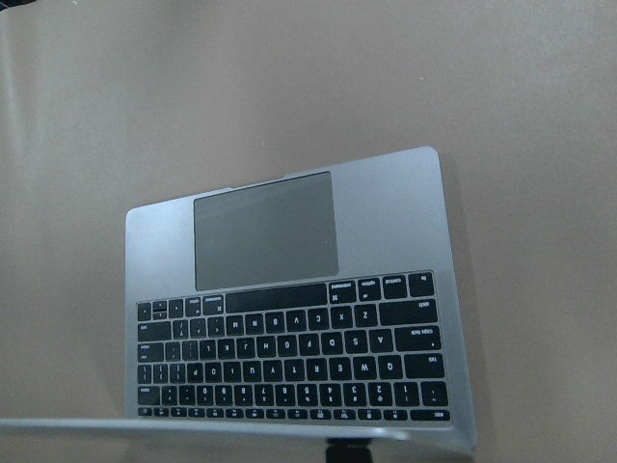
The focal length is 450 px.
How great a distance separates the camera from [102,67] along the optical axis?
504 millimetres

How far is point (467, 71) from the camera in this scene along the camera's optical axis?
33.7 cm

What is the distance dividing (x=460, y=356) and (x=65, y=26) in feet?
1.880

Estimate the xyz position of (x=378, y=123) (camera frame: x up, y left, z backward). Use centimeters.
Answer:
(8.6, -5.5, -36.0)

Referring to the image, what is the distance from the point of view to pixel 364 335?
13.05 inches

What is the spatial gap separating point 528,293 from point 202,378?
26.7 centimetres

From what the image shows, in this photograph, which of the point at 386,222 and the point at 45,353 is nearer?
the point at 386,222

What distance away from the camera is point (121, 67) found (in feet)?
1.609

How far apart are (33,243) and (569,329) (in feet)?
1.752

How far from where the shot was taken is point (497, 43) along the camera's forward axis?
0.331 m

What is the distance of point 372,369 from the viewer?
12.82 inches

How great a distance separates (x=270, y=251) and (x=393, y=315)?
4.55 inches

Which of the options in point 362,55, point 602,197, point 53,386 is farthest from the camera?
point 53,386

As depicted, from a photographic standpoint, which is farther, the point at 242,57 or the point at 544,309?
the point at 242,57

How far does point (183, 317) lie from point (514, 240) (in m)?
0.280

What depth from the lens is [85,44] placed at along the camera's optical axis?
1.707ft

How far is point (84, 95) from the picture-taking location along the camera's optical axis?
1.671ft

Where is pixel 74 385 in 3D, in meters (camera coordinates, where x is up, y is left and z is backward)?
(-0.158, 0.239, -0.453)

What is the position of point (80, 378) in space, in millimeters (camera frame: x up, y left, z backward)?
(-151, 232, -451)

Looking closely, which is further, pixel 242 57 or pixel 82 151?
pixel 82 151

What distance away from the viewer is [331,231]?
35.5cm

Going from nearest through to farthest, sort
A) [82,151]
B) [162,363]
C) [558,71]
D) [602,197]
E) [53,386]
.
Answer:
[602,197] → [558,71] → [162,363] → [53,386] → [82,151]

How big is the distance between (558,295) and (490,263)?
1.83 inches
